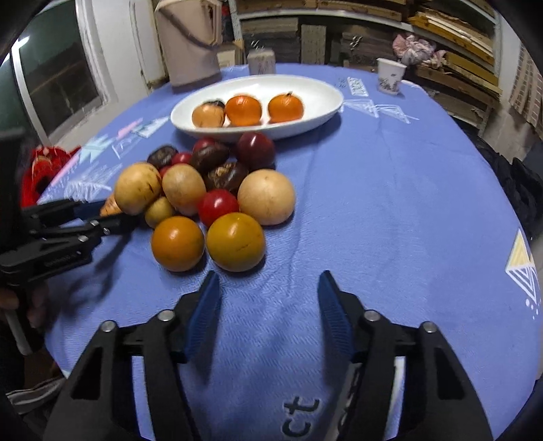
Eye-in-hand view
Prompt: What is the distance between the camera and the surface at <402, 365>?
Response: It's roughly 8.2 centimetres from the lens.

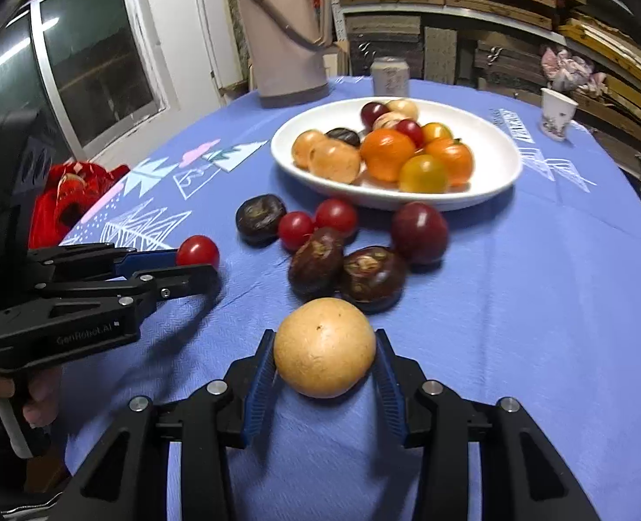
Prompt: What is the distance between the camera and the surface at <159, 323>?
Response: It's roughly 16.4 centimetres from the lens.

